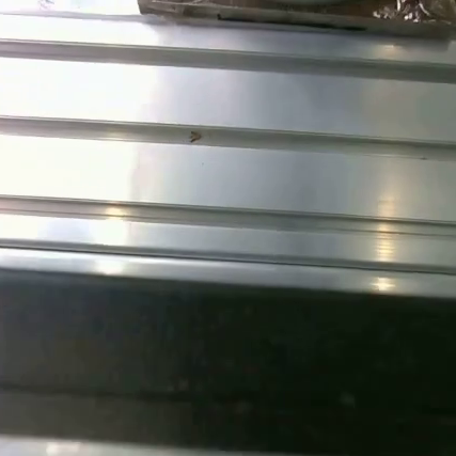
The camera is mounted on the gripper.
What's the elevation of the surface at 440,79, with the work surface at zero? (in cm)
0.0
